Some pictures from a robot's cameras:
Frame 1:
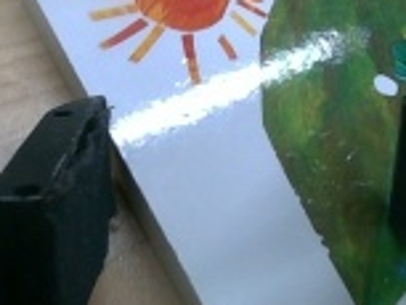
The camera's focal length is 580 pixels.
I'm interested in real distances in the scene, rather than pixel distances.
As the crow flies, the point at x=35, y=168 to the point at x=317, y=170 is 4.8 centimetres.
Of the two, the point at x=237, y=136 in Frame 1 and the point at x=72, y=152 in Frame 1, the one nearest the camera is the point at x=72, y=152 in Frame 1.
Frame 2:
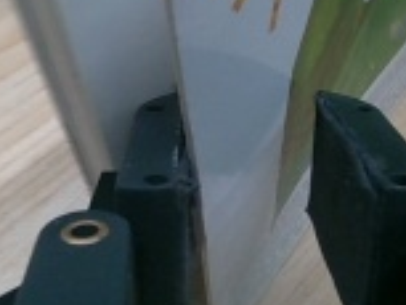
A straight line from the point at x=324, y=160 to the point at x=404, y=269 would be 2.3 centimetres long.
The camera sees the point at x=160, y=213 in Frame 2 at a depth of 7.6 centimetres.
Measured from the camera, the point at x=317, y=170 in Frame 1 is 9.9 centimetres away.
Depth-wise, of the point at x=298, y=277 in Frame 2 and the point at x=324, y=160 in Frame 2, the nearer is the point at x=324, y=160 in Frame 2.
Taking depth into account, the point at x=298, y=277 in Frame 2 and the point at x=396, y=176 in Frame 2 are 7.4 centimetres apart.
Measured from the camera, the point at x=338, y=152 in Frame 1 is 10.1 centimetres away.
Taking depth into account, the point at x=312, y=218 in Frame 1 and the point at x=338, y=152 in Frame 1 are 1.4 centimetres apart.
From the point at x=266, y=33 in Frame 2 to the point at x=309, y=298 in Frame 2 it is 8.1 centimetres.
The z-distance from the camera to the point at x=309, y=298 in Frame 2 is 14.3 centimetres.
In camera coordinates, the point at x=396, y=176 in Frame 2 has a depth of 7.5 centimetres.
